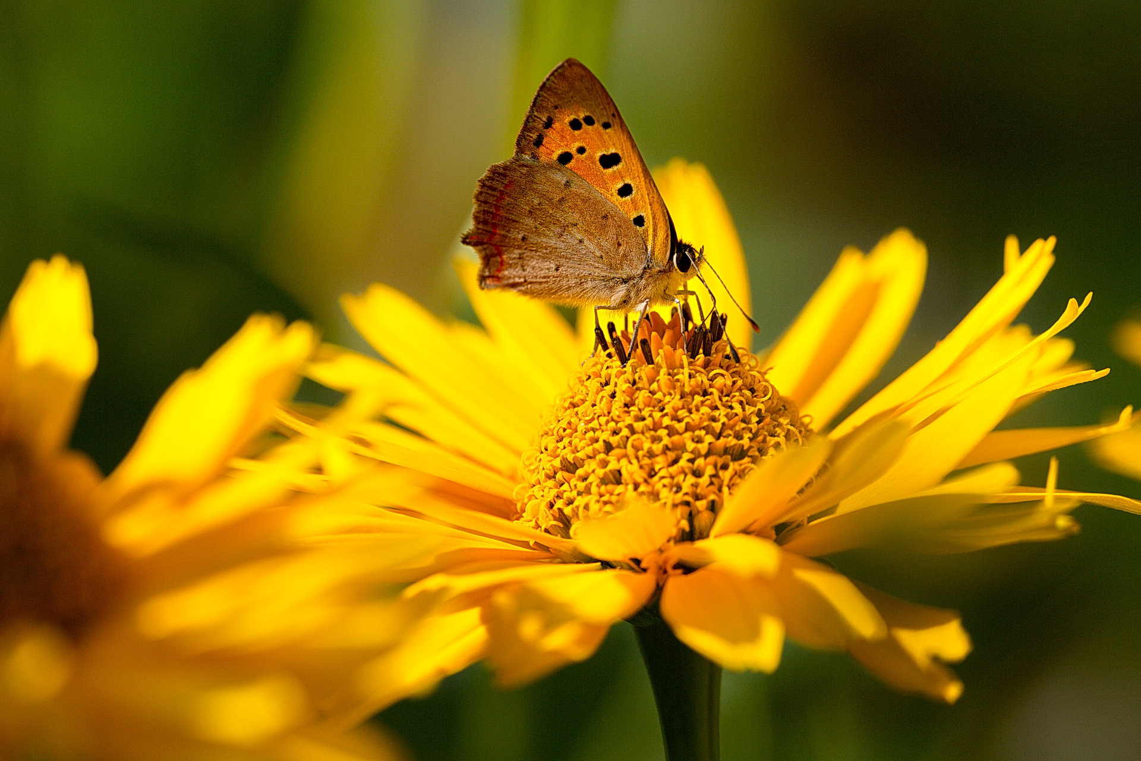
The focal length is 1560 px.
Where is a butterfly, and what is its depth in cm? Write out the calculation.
Position in the image: (579, 209)
Edges: (533, 99), (636, 332)
Span in pixels = √((636 - 533)² + (332 - 99)²) = 255 px
Real span ≈ 1.8 cm
Depth = focal length × real span / span in pixels = 1560 × 1.8 / 255 = 11.0 cm
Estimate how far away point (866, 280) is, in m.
0.120
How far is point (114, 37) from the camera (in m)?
0.124
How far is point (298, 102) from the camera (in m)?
0.127
